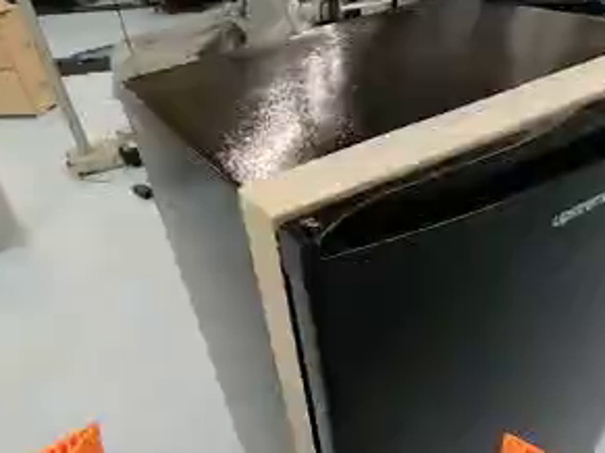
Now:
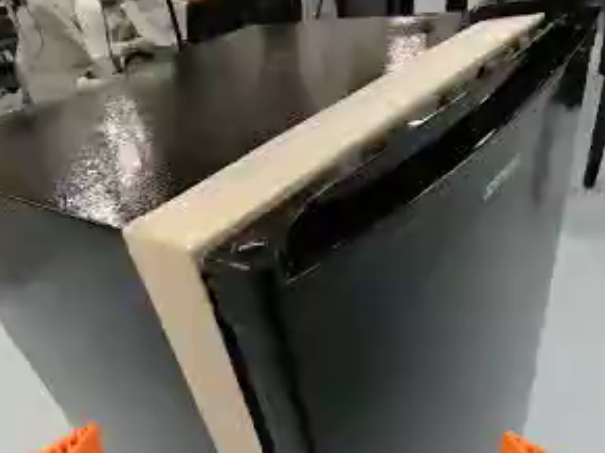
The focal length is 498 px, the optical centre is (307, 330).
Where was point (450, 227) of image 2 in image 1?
[506, 243]
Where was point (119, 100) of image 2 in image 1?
[288, 63]
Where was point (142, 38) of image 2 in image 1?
out of view
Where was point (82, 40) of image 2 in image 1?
out of view
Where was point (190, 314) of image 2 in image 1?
[269, 260]
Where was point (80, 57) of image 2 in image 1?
out of view
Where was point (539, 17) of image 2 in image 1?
out of view
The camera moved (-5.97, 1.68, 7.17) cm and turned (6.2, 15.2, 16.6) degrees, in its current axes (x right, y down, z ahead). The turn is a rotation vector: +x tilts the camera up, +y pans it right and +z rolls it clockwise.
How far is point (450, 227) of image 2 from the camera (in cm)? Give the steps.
Same point in image 1: (506, 243)
Lens distortion: small
Without the rotation = (506, 243) rotated by (-6.2, -15.2, -16.6) degrees = (342, 270)
Parallax in x = 342 - 450 = -108 px
Pixels from centre = 342 - 307 = 35 px
Depth = (focal length · move right - pixels from centre · move ahead) / parallax = (498 · (-5.97) - 35 · 7.17) / (-108) = (-2973.06 - 250.95) / (-108) = -3224.01 / (-108) = 29.9 cm
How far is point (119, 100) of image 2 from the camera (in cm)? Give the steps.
Same point in image 1: (288, 63)
Lens distortion: small
Without the rotation = (288, 63) rotated by (-6.2, -15.2, -16.6) degrees = (86, 149)
Parallax in y = 149 - 100 = 49 px
Pixels from centre = 149 - 330 = -181 px
Depth = (focal length · move down - pixels from centre · move ahead) / parallax = (498 · 1.68 - (-181) · 7.17) / 49 = (836.64 - (-1297.77)) / 49 = 2134.41 / 49 = 43.6 cm
